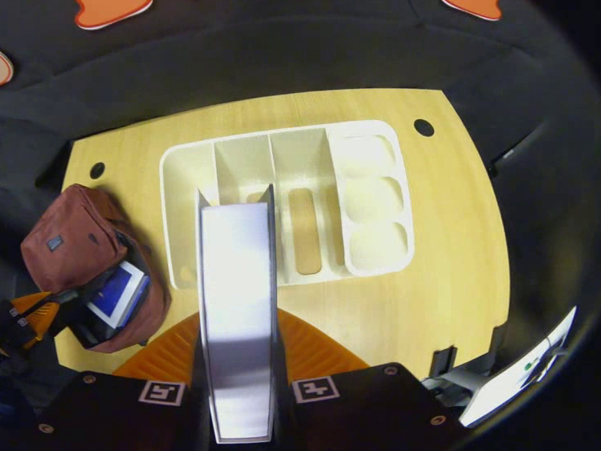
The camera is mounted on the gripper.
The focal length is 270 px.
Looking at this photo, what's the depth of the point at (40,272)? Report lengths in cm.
34.2 cm
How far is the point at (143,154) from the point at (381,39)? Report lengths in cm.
60.0 cm
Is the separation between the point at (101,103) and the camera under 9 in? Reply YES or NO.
NO
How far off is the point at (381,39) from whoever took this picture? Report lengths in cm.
31.4 cm
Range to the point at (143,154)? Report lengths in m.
0.538 m
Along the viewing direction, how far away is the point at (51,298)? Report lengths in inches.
9.5 in
